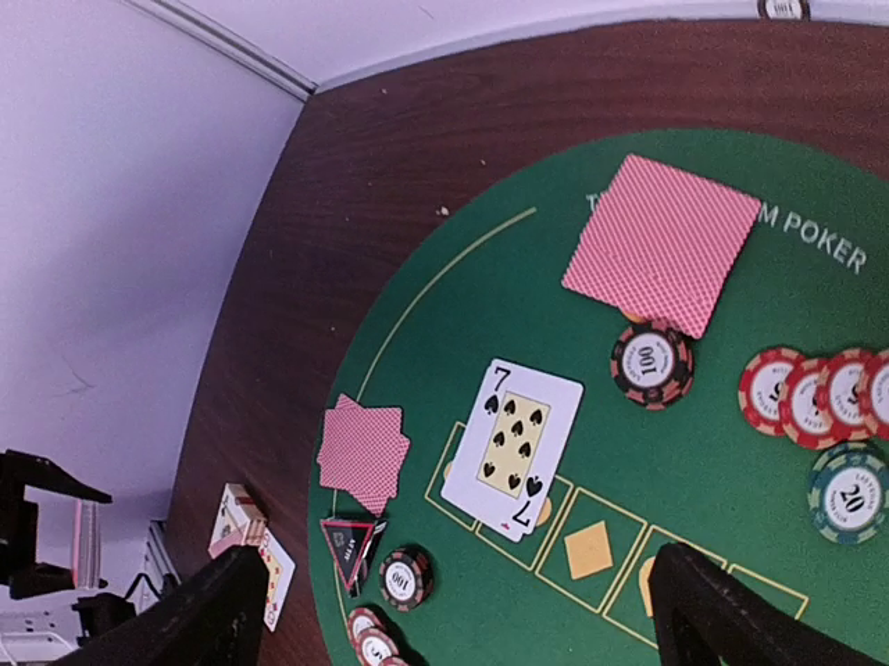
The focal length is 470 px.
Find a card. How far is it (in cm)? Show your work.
Position in the image: (504, 465)
Edge pixels: (483, 522), (540, 370)
Apparent size = sqrt((540 - 483)^2 + (522 - 370)^2) = 162 px
Actual size ≈ 9.6 cm
Distance from the camera = focal length * actual size / apparent size = 470 * 9.6 / 162 = 27.9 cm
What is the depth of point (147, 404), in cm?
58.0
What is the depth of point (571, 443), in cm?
24.3
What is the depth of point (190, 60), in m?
0.51
